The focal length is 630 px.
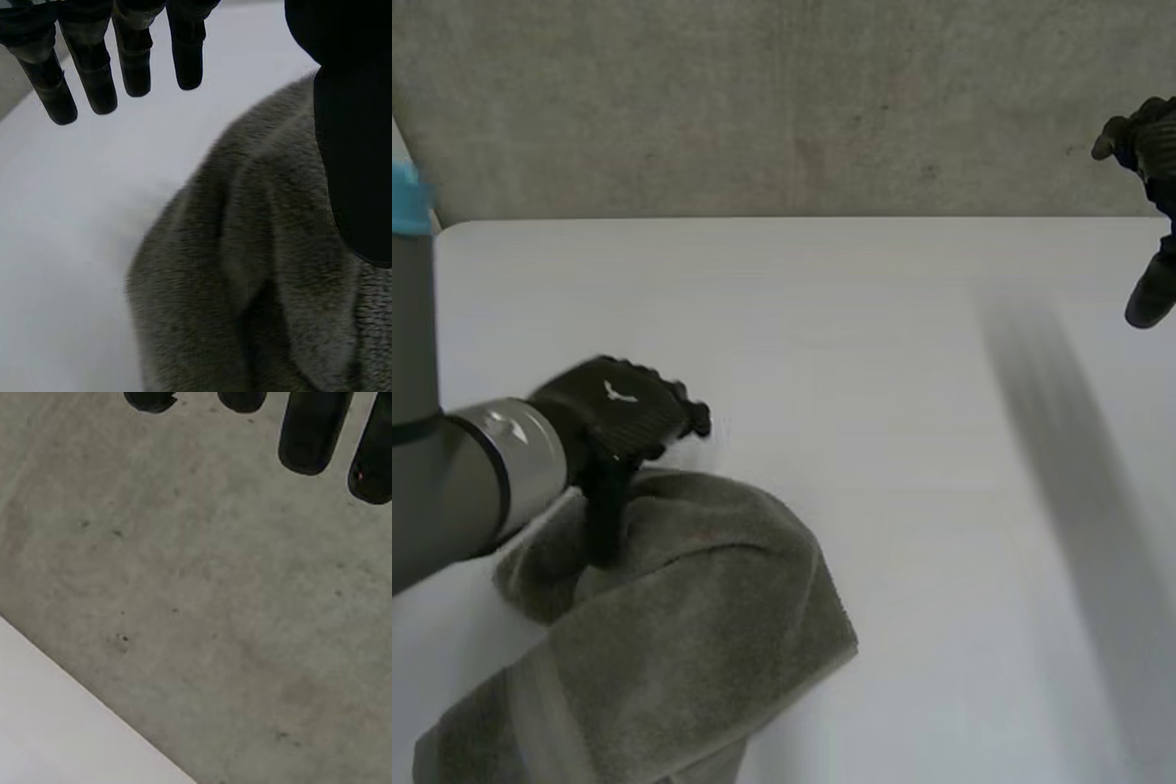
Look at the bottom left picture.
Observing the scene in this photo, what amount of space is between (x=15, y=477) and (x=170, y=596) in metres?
0.225

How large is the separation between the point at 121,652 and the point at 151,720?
8.4 cm

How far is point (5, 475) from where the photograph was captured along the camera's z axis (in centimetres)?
70.7

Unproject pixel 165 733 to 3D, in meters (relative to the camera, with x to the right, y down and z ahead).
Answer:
(-0.035, 0.167, 0.708)

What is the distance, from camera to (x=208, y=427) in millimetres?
658

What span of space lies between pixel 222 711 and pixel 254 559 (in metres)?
0.171

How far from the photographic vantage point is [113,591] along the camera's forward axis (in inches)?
27.53

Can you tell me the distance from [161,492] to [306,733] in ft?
0.987

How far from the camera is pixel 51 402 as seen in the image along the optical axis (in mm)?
685

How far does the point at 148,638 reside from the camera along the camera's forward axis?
27.49 inches

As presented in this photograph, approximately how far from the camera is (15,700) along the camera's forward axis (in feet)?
1.960

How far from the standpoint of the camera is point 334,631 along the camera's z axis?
25.91 inches

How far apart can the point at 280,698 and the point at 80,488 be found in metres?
0.317

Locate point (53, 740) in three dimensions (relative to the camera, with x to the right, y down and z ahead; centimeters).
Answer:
(-13.6, 14.6, 58.0)

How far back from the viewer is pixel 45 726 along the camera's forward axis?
0.593m

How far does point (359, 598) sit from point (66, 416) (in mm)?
366

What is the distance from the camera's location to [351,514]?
642 millimetres

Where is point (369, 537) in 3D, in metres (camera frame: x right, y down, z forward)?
(0.167, -0.049, 0.641)
